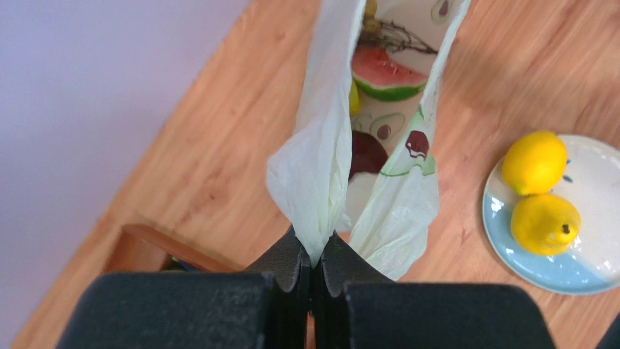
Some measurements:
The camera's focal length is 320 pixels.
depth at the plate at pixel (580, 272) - 16.0 inches
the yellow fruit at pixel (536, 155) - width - 3.2 inches
